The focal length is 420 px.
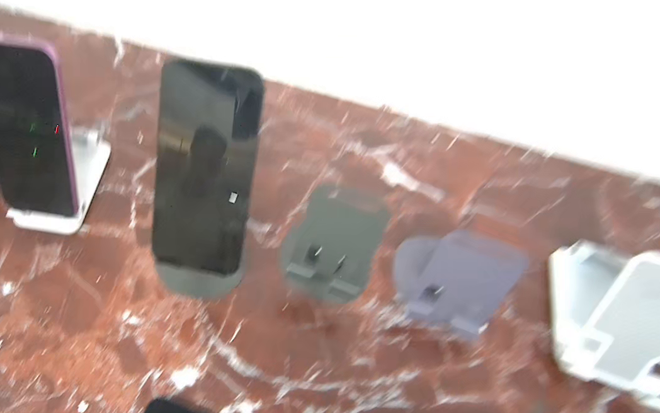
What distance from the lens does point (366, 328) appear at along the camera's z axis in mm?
375

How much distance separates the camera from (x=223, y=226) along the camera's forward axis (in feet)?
0.986

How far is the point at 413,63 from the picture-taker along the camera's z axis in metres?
0.557

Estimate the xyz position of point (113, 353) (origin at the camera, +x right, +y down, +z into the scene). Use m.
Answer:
(-0.171, 0.110, 0.306)

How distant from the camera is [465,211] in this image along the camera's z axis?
479mm

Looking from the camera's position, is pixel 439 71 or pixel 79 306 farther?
pixel 439 71

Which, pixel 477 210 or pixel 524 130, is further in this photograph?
pixel 524 130

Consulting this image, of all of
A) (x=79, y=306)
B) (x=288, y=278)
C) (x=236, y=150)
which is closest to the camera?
(x=236, y=150)

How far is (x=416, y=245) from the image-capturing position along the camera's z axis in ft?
1.433

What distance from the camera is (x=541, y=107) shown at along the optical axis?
1.875 ft

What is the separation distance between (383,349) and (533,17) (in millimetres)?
357

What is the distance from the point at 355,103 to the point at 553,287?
0.269 m

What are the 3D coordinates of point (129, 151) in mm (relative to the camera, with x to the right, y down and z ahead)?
(-219, -57, 429)

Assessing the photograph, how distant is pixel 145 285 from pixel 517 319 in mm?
322

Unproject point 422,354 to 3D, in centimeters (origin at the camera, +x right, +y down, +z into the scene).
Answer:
(6.9, 11.3, 37.4)

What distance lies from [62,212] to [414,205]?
0.346 meters

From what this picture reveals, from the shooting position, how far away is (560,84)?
1.804ft

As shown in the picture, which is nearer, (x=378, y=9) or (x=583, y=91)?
(x=378, y=9)

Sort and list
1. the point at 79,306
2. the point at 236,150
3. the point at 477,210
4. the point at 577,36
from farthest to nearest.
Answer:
the point at 577,36 → the point at 477,210 → the point at 79,306 → the point at 236,150

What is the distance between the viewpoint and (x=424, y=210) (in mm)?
467

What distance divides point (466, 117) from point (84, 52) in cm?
50.0

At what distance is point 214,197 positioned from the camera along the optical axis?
0.296 m

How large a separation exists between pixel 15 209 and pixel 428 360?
0.381 meters
